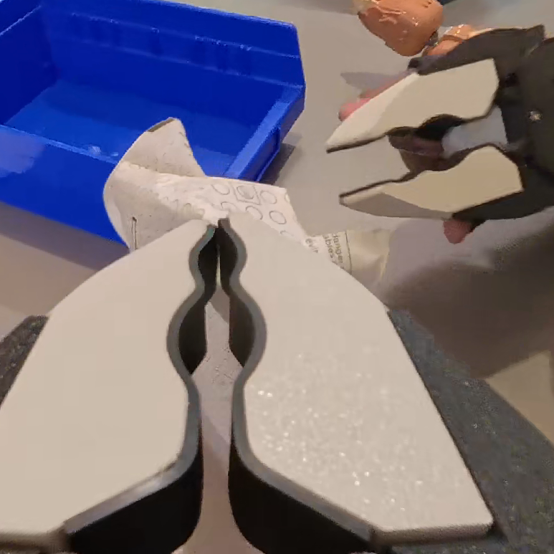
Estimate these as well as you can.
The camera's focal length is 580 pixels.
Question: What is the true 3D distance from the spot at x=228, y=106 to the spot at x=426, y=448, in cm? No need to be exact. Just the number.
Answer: 52

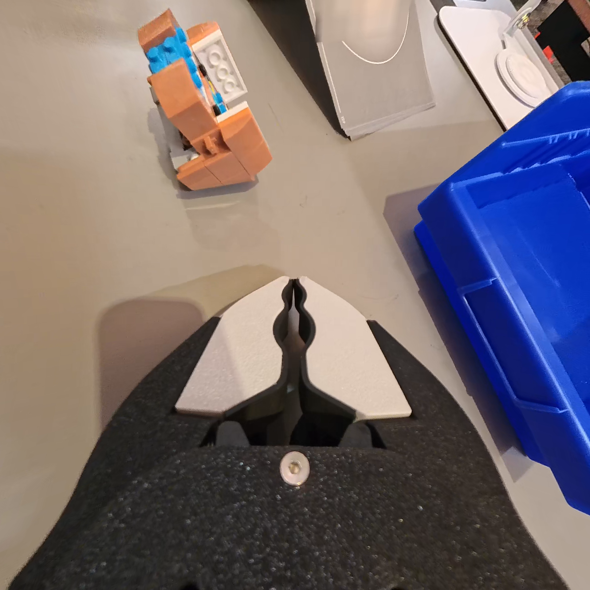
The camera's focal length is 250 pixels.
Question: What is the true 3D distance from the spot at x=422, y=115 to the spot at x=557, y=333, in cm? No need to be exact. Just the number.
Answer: 23

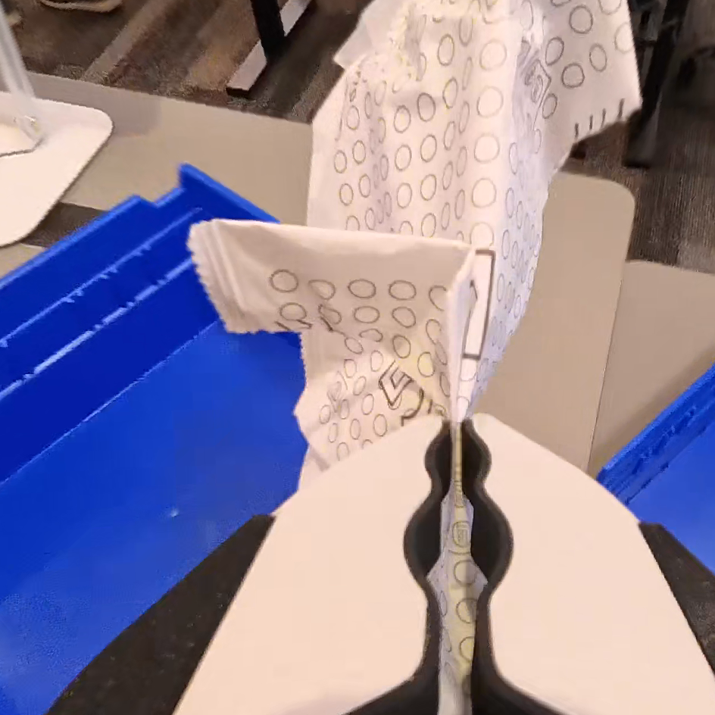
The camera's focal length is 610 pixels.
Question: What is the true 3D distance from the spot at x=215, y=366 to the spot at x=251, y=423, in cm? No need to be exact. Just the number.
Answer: 5

